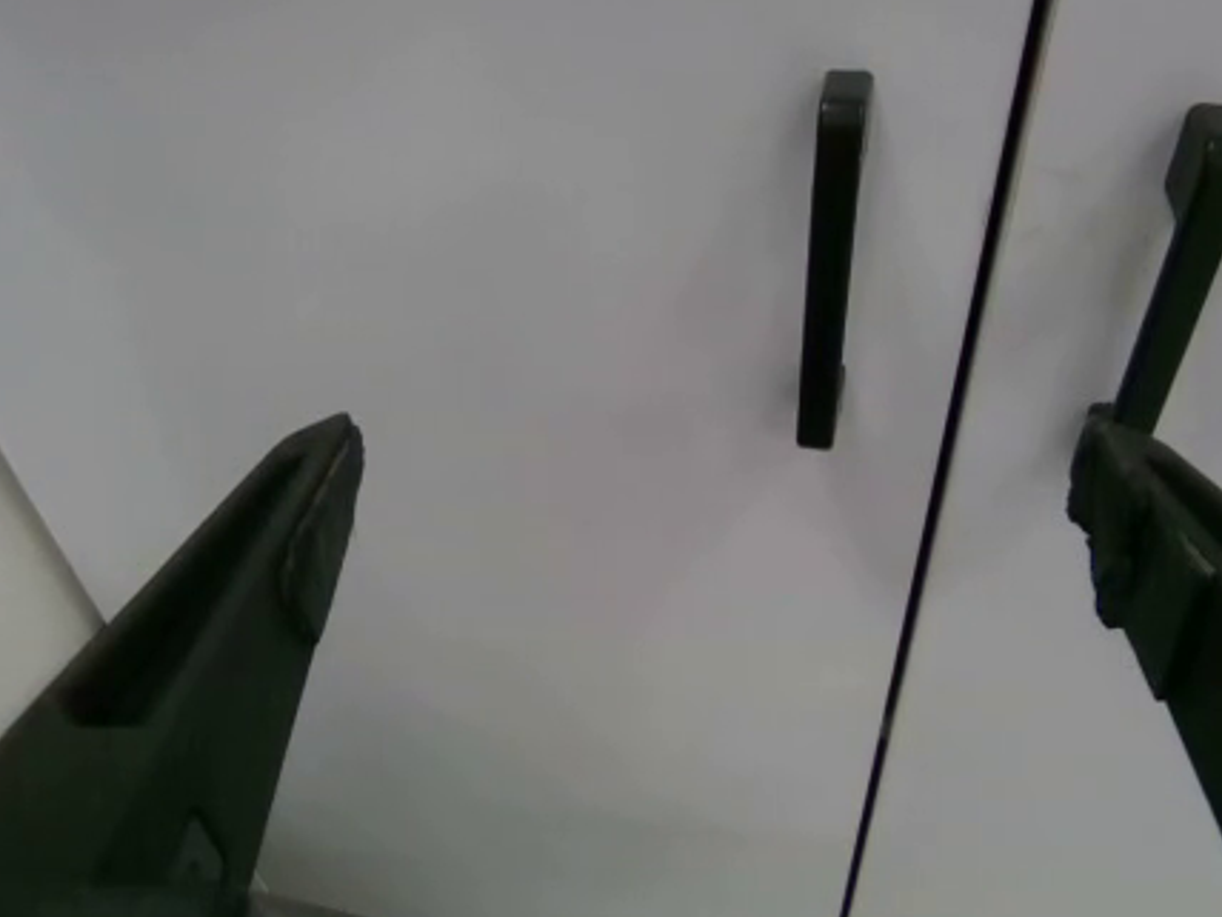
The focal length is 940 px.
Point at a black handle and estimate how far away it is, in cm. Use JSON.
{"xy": [843, 115], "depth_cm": 21.5}
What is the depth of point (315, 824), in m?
0.55
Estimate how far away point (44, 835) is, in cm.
6.5
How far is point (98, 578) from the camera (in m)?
0.45
